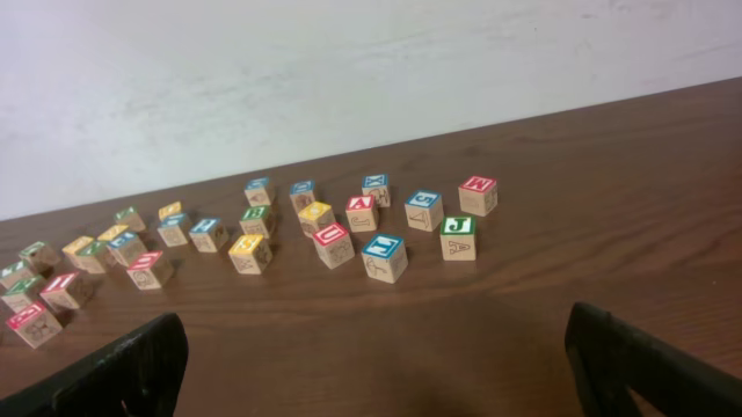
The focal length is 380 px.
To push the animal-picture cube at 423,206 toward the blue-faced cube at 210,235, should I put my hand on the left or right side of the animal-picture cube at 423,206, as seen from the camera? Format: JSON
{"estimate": "right"}

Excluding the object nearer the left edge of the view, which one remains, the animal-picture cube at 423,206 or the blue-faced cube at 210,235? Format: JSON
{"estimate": "the animal-picture cube"}

